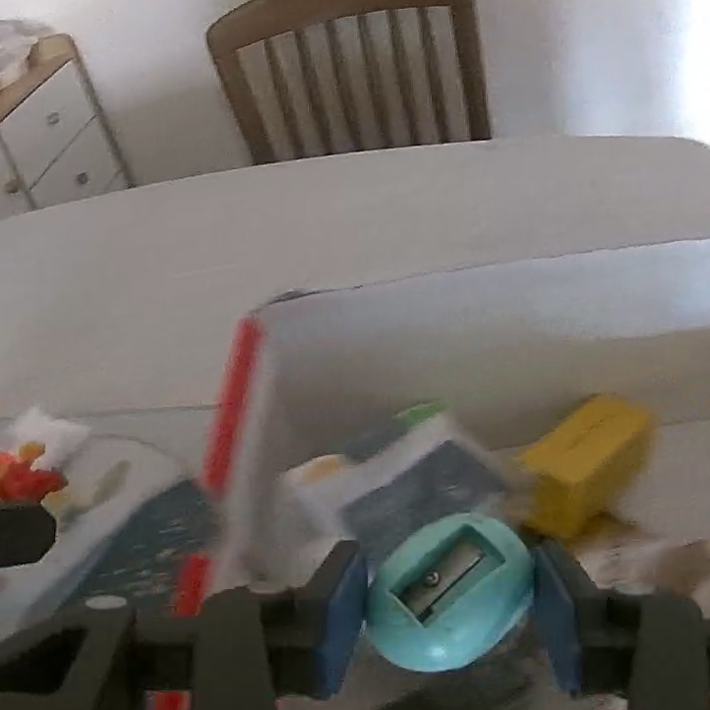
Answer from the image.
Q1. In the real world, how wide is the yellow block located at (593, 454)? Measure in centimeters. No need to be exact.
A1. 4 centimeters.

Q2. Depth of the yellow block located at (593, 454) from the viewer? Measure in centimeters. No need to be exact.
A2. 29 centimeters.

